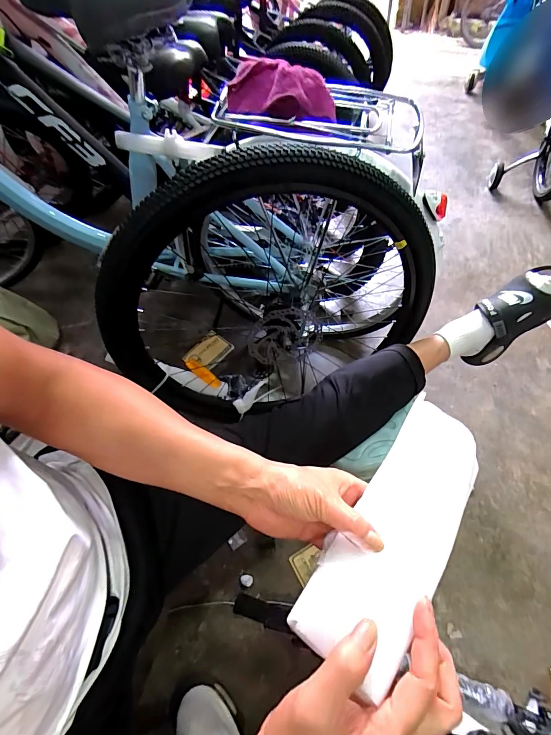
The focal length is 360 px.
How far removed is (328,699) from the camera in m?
0.216

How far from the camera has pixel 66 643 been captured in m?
0.304

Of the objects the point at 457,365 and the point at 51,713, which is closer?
the point at 51,713

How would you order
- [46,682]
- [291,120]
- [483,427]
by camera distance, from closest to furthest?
[46,682]
[291,120]
[483,427]

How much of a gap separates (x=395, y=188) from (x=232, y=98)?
313 mm

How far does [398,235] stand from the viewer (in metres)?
0.623

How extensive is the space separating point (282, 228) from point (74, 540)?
0.754 meters

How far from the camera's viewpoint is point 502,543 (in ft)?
2.507

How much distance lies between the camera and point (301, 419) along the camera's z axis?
62.9cm

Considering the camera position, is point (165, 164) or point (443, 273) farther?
point (443, 273)

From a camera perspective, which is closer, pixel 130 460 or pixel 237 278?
pixel 130 460

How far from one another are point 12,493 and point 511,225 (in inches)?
70.55

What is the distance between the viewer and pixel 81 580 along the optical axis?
0.329 meters

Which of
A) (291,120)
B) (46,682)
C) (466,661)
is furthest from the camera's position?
(466,661)

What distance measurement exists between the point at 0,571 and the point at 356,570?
269mm

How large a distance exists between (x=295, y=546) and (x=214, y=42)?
1.077 m

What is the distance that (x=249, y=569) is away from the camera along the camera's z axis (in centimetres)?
77.1

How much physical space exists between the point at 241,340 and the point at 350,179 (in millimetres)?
657

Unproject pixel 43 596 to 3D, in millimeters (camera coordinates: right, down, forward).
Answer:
(-167, 168, 283)

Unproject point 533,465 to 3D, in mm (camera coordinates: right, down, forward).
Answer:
(669, 249, 859)

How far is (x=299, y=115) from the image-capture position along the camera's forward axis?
0.570 m

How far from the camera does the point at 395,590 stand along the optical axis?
0.281 meters

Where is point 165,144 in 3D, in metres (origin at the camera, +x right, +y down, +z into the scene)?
(-0.173, -0.367, 0.613)
